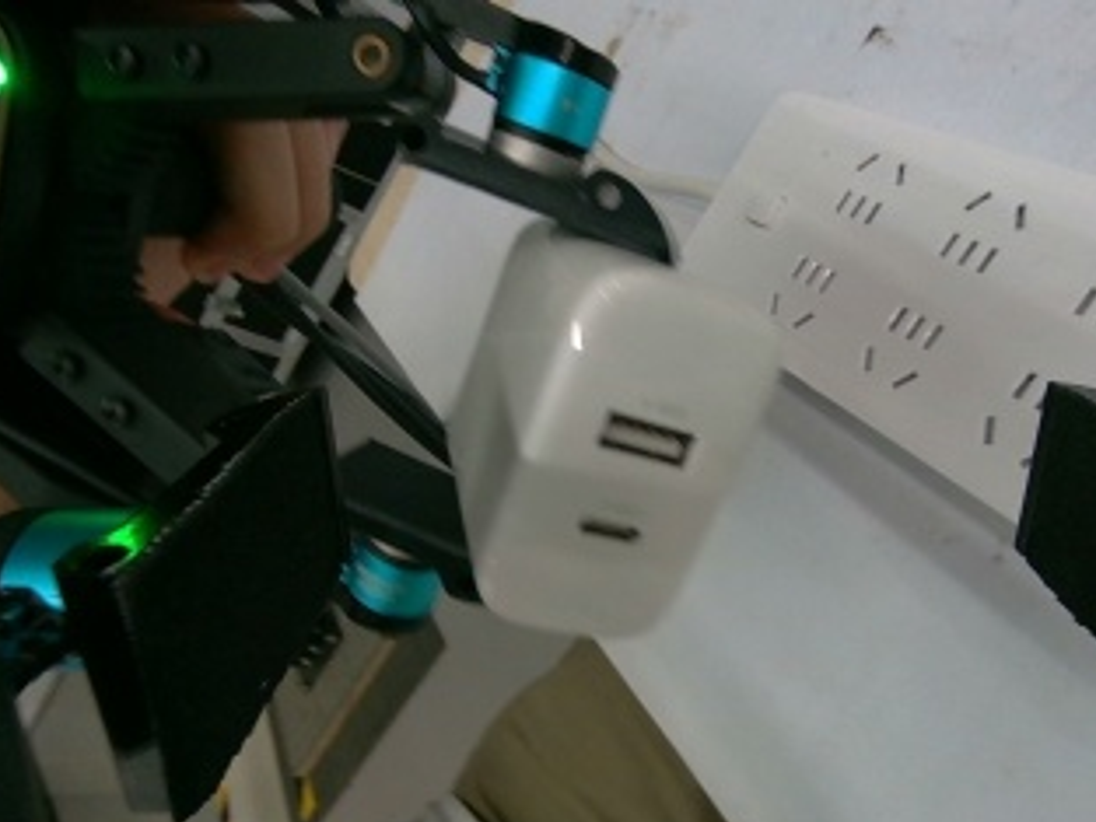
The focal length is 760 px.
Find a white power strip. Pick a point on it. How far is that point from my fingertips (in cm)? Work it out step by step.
Where the fingertips would meet: pixel (664, 463), depth ≈ 11.2 cm
White power strip: pixel (968, 274), depth ≈ 21.4 cm
Ahead = object depth − fingertip depth = 21.4 − 11.2 = 10.2 cm
Right of the fingertips ≈ 9.4 cm
Down from the fingertips ≈ -4.7 cm
Distance = √(ahead² + right² + down²) = √(10.2² + 9.4² + (-4.7)²) = 14.6 cm
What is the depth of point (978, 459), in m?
0.198
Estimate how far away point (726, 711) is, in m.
0.258
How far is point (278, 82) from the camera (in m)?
0.111
